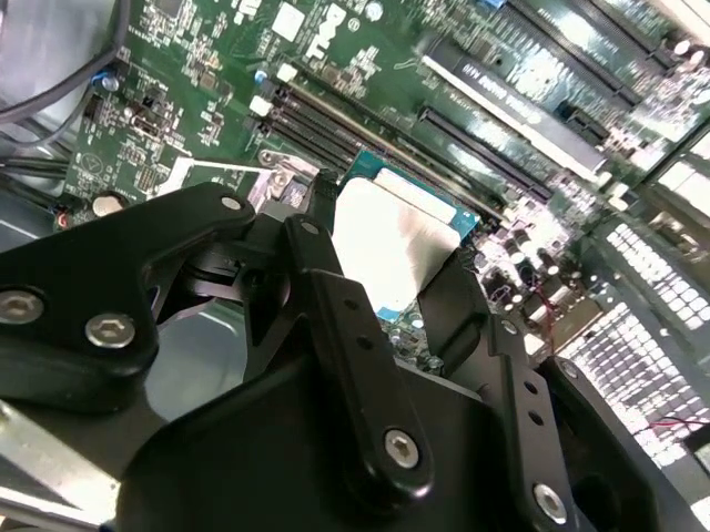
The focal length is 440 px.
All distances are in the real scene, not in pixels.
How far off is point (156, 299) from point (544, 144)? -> 15 centimetres.
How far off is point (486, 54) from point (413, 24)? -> 4 centimetres.
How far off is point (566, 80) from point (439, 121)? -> 7 centimetres.
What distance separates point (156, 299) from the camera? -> 9 centimetres.
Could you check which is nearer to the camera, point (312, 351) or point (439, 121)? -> Point (312, 351).
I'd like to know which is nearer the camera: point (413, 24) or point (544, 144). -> Point (544, 144).
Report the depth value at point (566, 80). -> 22 centimetres.
